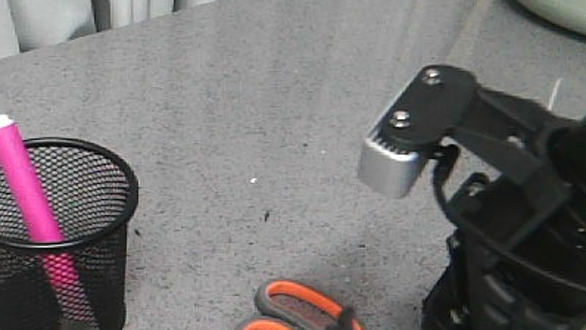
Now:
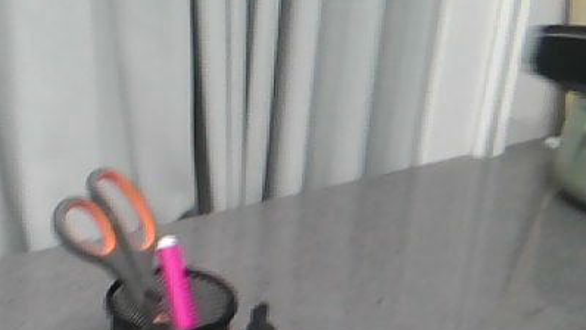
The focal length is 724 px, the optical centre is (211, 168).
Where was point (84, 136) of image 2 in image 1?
out of view
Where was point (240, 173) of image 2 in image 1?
out of view
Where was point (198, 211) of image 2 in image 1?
[94, 28]
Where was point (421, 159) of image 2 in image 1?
out of view
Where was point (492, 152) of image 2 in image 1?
out of view
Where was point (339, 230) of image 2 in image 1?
[261, 51]
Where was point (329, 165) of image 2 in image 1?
out of view
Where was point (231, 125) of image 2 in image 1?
out of view
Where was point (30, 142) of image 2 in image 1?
out of view
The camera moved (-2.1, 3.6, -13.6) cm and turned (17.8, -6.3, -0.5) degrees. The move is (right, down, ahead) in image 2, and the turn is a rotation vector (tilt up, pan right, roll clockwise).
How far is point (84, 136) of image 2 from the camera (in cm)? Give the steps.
Same point in image 1: out of view, so can't triangulate
Depth ≈ 73.2 cm
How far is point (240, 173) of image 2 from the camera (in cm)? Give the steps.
Same point in image 1: out of view, so can't triangulate
Depth ≈ 91.0 cm
